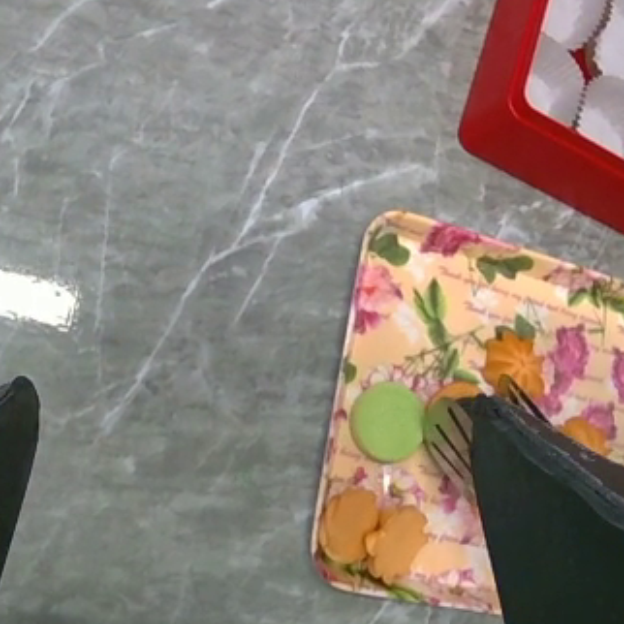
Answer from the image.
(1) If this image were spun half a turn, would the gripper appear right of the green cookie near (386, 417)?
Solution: yes
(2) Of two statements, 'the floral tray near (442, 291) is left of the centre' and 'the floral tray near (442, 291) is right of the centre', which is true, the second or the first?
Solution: the second
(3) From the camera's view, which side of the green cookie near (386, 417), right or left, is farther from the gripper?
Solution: right
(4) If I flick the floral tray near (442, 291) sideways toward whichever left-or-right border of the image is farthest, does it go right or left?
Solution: left
